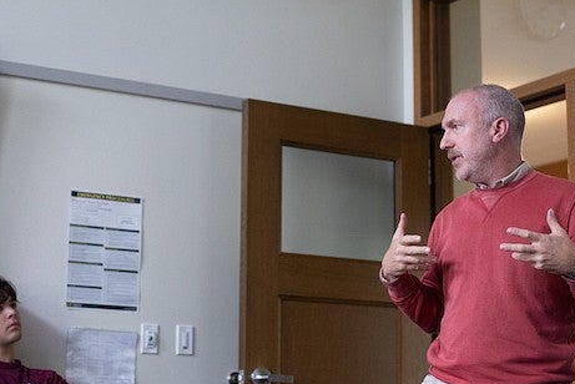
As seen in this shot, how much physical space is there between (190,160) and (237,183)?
0.22 m

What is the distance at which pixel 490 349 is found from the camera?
2261 mm

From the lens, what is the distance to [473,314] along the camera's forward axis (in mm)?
2318

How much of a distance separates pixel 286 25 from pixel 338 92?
0.36 m

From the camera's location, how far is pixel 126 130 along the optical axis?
416 centimetres

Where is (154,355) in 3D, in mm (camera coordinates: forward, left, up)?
(4088, 489, -601)

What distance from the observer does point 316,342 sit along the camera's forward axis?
4.18m

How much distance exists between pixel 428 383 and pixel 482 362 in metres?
0.18

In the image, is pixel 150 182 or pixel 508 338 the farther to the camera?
pixel 150 182

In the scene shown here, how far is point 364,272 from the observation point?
4.37m

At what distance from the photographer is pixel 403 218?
251 cm

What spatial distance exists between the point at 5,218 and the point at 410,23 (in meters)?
2.02

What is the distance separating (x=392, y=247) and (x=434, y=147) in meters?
2.39

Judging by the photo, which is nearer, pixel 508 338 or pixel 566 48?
pixel 508 338

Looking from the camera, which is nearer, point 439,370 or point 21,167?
point 439,370

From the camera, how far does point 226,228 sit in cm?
434

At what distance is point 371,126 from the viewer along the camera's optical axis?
14.7ft

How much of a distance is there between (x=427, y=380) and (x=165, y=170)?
203cm

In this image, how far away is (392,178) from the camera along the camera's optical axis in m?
4.62

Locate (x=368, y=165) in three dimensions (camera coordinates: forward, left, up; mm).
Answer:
(4609, -334, 110)

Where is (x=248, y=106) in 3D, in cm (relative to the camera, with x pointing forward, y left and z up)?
(415, 14, 32)

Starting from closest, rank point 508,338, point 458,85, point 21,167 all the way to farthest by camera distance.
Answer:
point 508,338, point 21,167, point 458,85

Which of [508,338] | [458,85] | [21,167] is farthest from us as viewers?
[458,85]
